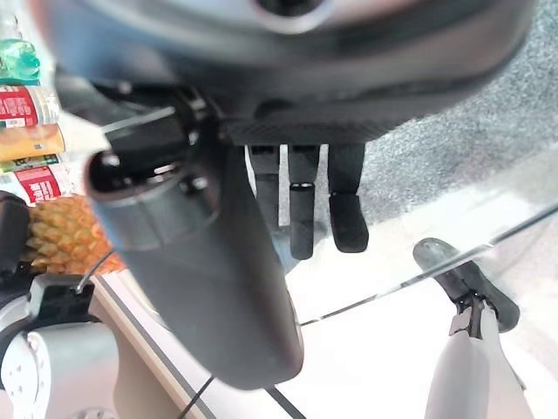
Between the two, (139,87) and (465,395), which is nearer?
(139,87)

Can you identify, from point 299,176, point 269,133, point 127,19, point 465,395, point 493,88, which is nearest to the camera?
point 127,19

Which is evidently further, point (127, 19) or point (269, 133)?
point (269, 133)

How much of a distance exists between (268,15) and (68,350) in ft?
0.901

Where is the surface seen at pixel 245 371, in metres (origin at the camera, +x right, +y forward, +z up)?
(-0.008, 0.065, -0.038)

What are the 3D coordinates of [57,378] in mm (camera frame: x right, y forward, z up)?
(-167, 197, -122)

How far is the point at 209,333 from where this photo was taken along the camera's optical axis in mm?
58

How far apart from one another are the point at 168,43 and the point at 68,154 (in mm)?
549

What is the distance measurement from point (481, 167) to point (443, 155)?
52mm

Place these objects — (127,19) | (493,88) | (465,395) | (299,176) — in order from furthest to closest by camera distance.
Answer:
(493,88)
(465,395)
(299,176)
(127,19)

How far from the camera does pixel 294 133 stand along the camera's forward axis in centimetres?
6.7

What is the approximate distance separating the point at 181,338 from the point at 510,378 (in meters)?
0.364

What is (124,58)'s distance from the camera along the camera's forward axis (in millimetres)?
41

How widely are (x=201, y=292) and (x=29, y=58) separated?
0.559 meters

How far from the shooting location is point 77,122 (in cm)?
44.0

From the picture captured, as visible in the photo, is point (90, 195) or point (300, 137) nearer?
point (90, 195)

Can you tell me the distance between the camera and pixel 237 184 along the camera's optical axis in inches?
2.05

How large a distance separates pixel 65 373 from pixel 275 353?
0.751ft

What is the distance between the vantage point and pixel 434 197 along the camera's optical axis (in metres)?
0.425

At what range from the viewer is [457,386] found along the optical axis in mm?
247

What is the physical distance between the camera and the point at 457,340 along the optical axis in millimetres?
312

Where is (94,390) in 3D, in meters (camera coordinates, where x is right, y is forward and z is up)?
(-0.151, 0.215, -0.142)

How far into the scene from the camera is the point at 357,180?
14.7 cm
